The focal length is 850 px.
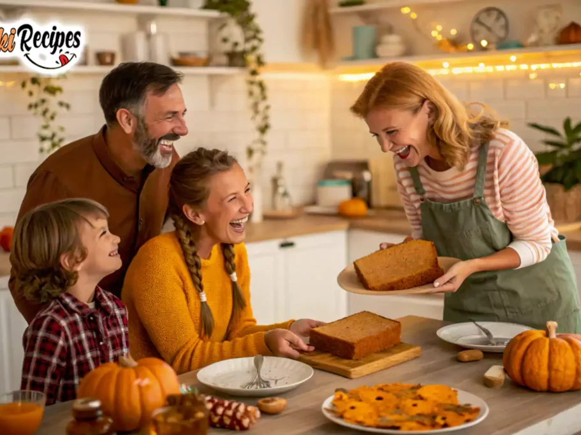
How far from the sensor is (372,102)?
2613 mm

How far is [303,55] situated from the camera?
5.33 metres

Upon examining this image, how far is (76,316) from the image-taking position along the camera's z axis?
2.10 m

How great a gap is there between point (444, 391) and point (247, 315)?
883 millimetres

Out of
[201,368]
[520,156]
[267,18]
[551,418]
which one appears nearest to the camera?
[551,418]

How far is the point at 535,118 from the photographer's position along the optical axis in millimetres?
4543

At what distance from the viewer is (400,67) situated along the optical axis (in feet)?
8.53

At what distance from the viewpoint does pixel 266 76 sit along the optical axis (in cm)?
514

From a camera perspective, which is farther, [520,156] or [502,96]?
[502,96]

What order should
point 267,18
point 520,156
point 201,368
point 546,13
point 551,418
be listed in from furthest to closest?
point 267,18 → point 546,13 → point 520,156 → point 201,368 → point 551,418

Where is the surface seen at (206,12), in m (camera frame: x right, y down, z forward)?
(-0.45, -1.10, 4.53)

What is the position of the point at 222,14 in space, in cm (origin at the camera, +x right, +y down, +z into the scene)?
(-37, -111, 461)

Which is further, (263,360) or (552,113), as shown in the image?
(552,113)

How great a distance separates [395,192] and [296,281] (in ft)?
3.04

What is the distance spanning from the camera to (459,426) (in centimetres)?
168

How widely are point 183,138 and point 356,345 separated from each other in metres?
2.79

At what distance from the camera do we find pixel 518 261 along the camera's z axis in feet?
8.62

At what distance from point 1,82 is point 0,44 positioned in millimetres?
214

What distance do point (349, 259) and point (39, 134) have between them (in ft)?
5.88

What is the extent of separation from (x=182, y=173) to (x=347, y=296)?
7.87 feet

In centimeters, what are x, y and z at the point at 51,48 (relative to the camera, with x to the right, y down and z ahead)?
(-114, -81, 403)

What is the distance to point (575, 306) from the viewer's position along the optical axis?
282 cm
